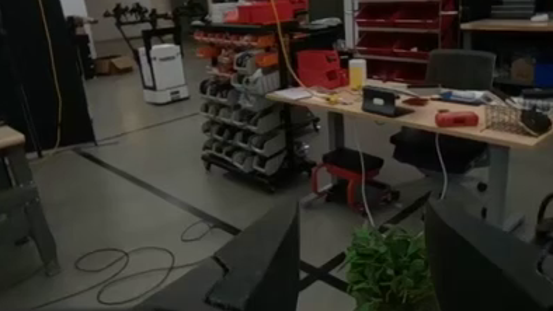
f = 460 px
The distance between the lens and the surface at (247, 13) is 3.02 m.
The surface at (34, 140) lies at a distance from the surface at (274, 202) of about 2.34 m.
From the viewpoint of this photo, the surface at (473, 58) is 2.79 m away.
From where the picture was taken, the surface at (34, 140) is about 4.20 m away.
